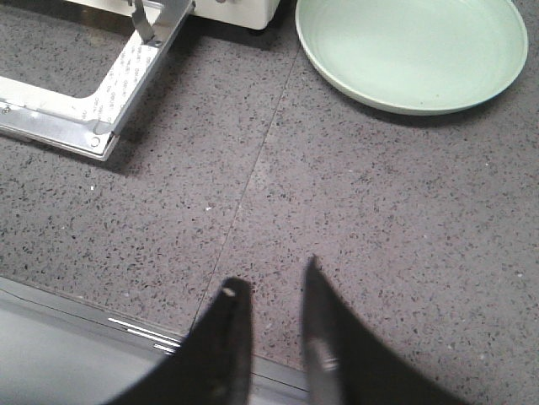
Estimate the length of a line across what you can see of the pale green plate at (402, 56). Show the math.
True size ≈ 18.0 cm
Edges: (308, 57), (525, 57)
Apparent size = 525 - 308 = 217 px
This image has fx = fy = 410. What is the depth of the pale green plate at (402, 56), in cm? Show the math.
Depth = focal length × true size / apparent size = 410 × 18.0 / 217 = 34.0 cm
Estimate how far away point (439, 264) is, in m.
0.287
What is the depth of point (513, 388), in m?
0.251
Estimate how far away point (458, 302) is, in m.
0.275
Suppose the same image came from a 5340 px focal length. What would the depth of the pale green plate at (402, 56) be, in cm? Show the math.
Depth = focal length × true size / apparent size = 5340 × 18.0 / 217 = 442.9 cm
